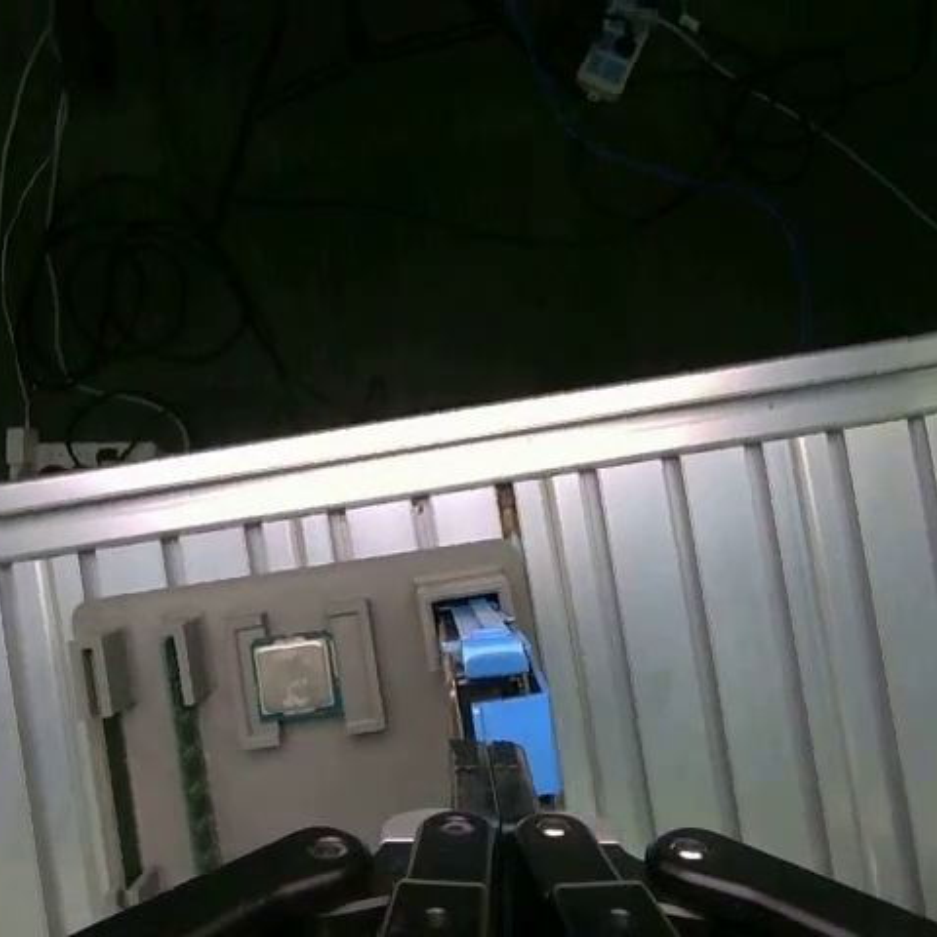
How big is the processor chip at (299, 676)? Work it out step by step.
Actual size ~ 3.5 cm
Edges: (256, 682), (336, 672)
Size in the image = sqrt((336 - 256)**2 + (682 - 672)**2) = 81 px
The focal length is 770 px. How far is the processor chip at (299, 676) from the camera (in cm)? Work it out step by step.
Distance = focal length * actual size / size in the image = 770 * 3.5 / 81 = 33.3 cm
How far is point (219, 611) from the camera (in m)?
0.352
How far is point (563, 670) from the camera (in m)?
0.360
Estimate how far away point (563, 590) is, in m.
0.364
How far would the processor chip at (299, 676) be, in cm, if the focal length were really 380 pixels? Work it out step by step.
Distance = focal length * actual size / size in the image = 380 * 3.5 / 81 = 16.4 cm
